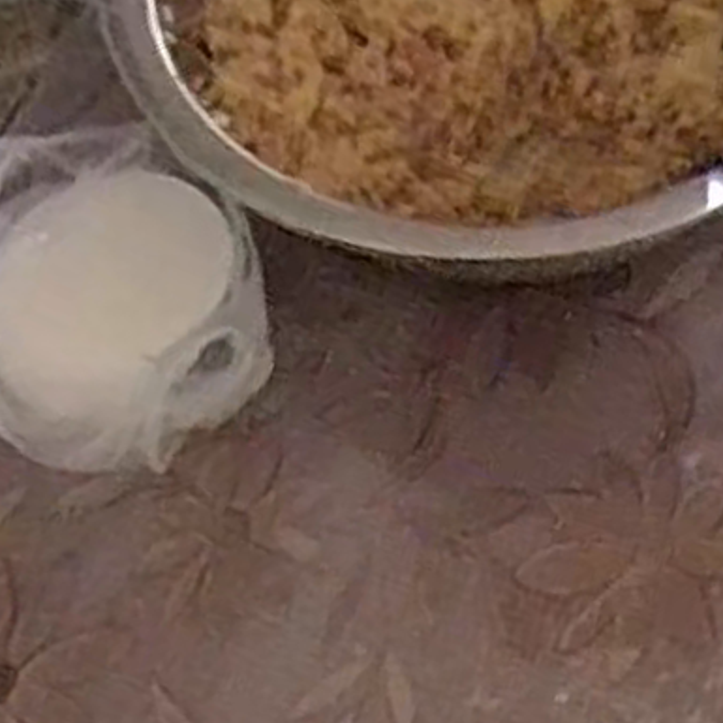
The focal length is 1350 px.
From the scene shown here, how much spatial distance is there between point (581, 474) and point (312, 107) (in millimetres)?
188

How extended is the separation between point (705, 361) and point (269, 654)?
219 millimetres

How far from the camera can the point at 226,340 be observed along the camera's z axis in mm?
556

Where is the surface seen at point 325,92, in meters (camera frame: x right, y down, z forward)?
(-0.013, -0.112, 0.581)

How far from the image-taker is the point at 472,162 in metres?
0.60

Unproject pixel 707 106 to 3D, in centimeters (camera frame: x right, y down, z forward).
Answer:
(15.1, -11.2, 58.5)

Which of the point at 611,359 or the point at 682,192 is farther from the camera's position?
the point at 611,359

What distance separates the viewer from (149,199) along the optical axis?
608 mm

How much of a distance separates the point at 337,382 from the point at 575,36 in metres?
0.19

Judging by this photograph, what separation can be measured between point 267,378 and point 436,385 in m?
0.07

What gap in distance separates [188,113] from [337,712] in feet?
0.78

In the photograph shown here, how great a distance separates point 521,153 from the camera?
0.62 meters

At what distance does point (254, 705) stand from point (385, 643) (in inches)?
2.20

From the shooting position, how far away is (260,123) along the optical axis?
1.851 ft

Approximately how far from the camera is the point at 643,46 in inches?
23.79

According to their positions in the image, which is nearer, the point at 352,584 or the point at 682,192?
the point at 682,192

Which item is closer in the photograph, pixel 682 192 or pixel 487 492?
pixel 682 192

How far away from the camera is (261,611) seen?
548 millimetres

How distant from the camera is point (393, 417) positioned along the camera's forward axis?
0.58 metres

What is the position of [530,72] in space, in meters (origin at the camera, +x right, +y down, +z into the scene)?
(0.077, -0.131, 0.617)

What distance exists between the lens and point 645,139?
0.60 metres
